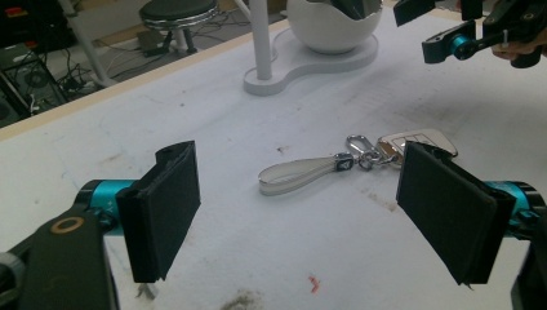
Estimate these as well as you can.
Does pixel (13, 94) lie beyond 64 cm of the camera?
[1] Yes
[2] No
[1]
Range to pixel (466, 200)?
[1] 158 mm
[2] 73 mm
[2]
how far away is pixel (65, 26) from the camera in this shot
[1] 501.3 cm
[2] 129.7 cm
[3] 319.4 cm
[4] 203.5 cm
[4]
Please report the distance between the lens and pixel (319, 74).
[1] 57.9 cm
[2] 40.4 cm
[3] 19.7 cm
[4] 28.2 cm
[2]
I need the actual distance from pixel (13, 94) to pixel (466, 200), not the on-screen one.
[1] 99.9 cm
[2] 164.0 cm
[2]
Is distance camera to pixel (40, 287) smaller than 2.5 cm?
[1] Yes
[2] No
[2]
